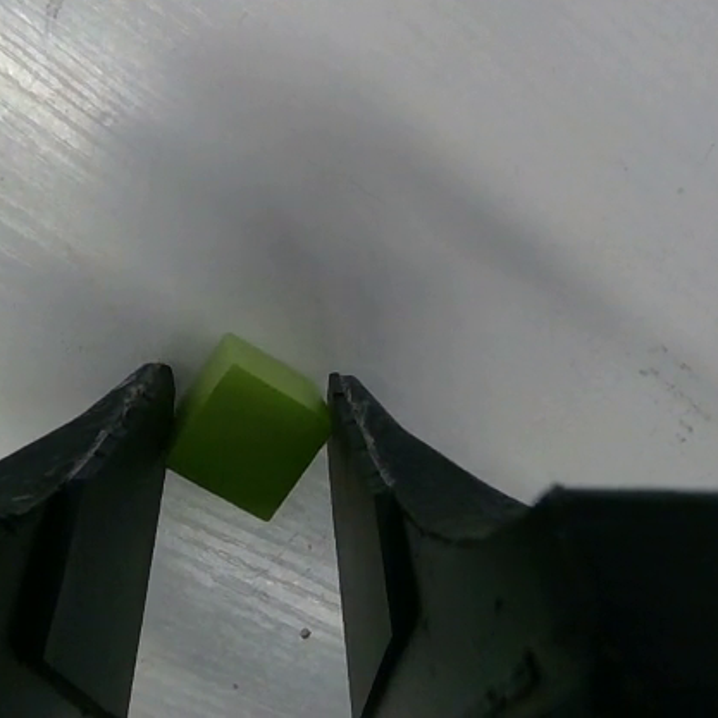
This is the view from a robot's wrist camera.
> Is the held green cube at (247, 426) less than 40 mm away from the gripper tips or not? Reply YES or NO.
YES
